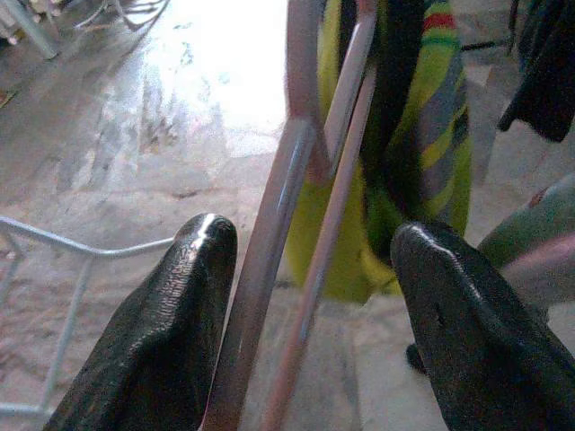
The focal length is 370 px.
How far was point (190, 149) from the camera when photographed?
3.746 feet

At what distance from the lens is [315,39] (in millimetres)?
103

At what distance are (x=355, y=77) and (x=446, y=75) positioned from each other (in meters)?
0.057

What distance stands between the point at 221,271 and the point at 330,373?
710 millimetres

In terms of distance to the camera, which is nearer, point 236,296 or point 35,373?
point 236,296

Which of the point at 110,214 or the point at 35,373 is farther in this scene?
the point at 110,214

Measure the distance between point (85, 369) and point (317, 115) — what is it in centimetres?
8.4

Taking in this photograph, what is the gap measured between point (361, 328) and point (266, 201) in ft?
2.345

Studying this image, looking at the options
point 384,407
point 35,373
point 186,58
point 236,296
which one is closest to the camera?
point 236,296

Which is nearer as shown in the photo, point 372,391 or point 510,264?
point 510,264

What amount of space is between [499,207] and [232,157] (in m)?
0.723

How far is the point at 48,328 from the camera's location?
2.937 ft

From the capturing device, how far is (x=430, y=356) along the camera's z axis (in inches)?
3.27

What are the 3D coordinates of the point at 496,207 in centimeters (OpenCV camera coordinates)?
(48.5, -1.6, 85.9)

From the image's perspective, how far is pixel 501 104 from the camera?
1.000 m

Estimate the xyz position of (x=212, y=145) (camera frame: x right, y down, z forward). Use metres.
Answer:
(-0.246, -0.213, 1.131)

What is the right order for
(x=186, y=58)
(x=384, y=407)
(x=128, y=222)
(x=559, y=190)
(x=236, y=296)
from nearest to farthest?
(x=236, y=296) → (x=559, y=190) → (x=384, y=407) → (x=128, y=222) → (x=186, y=58)

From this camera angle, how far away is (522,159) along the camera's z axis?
2.978 ft

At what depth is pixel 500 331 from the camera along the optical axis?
58mm

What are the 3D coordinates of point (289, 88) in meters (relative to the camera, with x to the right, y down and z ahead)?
(-0.001, -0.037, 0.106)

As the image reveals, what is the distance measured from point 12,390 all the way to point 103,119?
902 mm

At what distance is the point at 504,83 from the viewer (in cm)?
103.4

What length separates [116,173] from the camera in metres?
1.149
